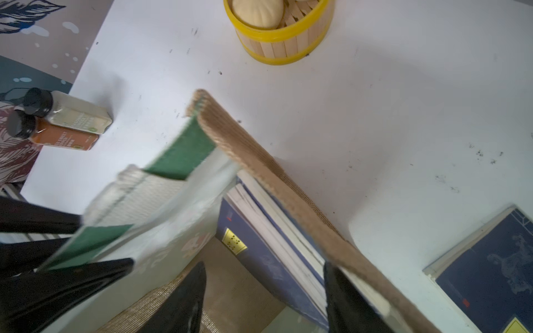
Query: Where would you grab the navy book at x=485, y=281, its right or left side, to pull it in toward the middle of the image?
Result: Left.
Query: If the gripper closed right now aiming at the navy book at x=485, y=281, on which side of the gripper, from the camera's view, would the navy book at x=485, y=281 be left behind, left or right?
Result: Right.
